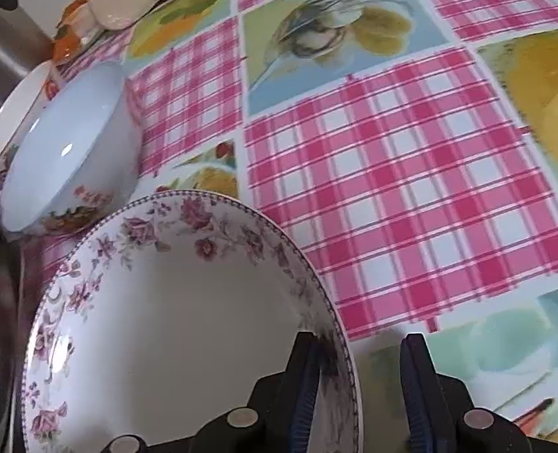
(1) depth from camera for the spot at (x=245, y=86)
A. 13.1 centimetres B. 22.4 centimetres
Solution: B. 22.4 centimetres
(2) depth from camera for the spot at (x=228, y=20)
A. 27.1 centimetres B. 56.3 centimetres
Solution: A. 27.1 centimetres
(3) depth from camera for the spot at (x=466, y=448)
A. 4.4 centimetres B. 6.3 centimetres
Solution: B. 6.3 centimetres
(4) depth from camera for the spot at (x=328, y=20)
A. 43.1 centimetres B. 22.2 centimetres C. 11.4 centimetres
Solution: B. 22.2 centimetres
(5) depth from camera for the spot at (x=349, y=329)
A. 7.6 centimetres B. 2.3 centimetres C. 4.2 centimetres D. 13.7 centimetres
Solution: D. 13.7 centimetres
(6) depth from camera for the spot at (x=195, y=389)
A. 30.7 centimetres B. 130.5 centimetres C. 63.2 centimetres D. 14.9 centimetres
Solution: D. 14.9 centimetres
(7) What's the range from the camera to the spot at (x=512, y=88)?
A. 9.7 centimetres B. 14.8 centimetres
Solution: B. 14.8 centimetres
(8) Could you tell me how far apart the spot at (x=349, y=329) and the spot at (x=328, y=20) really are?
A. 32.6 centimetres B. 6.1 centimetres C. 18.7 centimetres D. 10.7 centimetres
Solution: C. 18.7 centimetres
